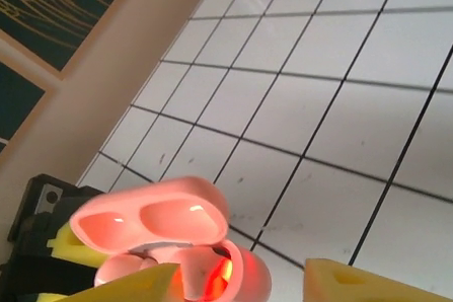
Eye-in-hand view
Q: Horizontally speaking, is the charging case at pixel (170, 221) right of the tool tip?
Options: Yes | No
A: No
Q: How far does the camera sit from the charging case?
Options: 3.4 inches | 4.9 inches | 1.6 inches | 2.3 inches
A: 4.9 inches
